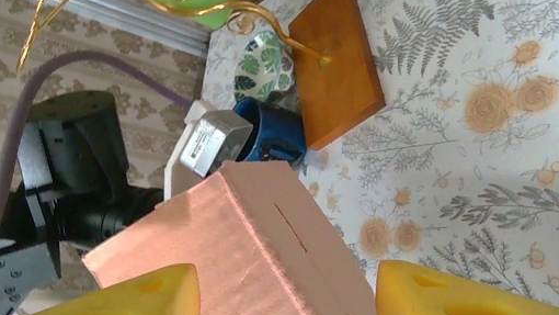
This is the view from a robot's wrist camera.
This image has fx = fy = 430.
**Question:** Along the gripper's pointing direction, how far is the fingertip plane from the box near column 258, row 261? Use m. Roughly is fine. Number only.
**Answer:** 0.04

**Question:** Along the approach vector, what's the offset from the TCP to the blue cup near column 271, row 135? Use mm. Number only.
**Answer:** 399

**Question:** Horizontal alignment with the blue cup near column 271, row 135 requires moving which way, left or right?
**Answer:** left

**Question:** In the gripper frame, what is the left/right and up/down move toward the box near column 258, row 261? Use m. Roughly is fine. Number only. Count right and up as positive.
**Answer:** -0.01, -0.04

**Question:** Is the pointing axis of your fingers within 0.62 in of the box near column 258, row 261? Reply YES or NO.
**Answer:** NO.

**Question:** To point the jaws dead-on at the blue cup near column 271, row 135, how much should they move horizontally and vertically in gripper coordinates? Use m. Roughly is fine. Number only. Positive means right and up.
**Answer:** -0.01, -0.17

